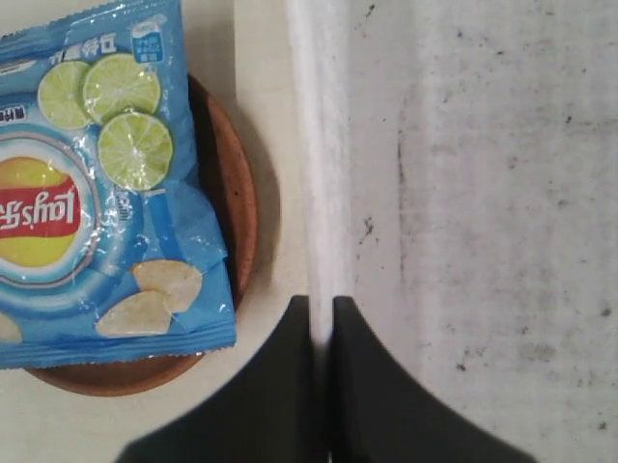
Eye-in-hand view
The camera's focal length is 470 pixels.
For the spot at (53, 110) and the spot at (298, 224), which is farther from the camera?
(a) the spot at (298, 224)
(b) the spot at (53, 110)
(a)
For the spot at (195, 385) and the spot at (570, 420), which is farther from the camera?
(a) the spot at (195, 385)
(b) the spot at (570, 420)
(a)
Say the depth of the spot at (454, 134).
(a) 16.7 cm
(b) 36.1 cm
(a)
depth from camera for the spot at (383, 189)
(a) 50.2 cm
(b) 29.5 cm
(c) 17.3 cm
(c)
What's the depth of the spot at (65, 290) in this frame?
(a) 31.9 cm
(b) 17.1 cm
(b)
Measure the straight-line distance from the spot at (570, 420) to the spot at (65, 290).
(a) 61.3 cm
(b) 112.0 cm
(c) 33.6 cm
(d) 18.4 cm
(d)
